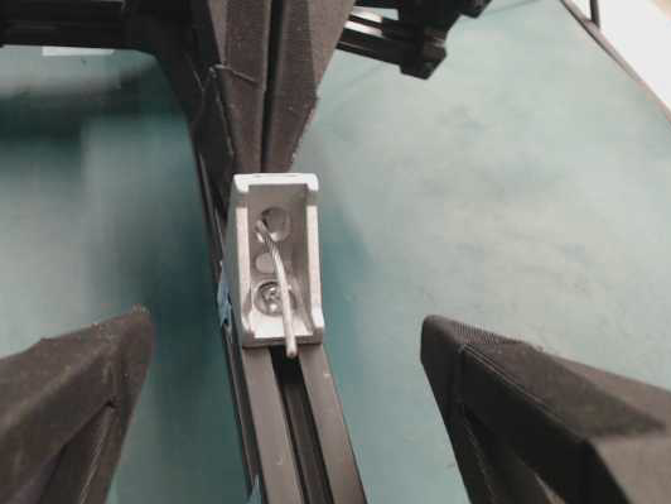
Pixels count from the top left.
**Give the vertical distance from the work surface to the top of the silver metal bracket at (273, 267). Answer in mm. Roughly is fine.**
It reaches 64 millimeters.

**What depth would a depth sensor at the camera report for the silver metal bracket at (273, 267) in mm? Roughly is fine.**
I'd say 188 millimeters.

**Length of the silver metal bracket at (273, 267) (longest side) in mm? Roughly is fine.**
It measures roughly 38 millimeters.

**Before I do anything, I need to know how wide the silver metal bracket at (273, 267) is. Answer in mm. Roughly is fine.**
I'd estimate 22 millimeters.

